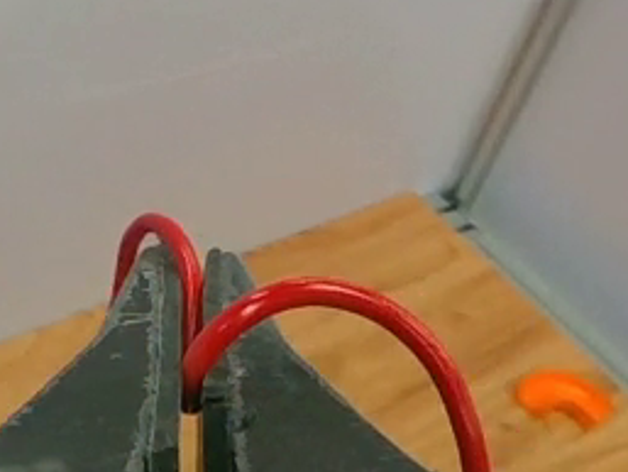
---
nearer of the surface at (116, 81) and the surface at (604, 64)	the surface at (116, 81)
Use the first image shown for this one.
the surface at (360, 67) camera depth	91.4 cm
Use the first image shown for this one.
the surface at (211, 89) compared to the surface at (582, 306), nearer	the surface at (211, 89)
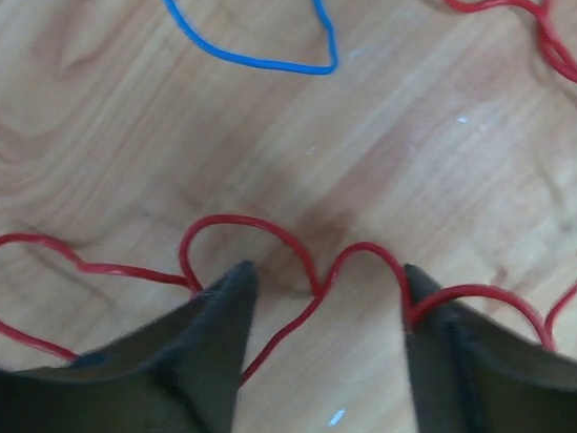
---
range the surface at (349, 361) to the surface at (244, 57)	10.9 cm
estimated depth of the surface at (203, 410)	9.1 cm
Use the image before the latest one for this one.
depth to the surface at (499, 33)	103.6 cm
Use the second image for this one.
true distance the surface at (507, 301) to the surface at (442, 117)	6.8 cm
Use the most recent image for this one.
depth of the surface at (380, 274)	15.5 cm
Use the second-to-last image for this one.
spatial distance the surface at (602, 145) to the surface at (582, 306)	17.9 cm
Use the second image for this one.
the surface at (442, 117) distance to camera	14.3 cm
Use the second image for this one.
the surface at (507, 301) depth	15.3 cm
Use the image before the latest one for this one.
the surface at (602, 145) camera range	105.8 cm
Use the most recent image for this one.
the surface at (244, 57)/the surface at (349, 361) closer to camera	the surface at (244, 57)
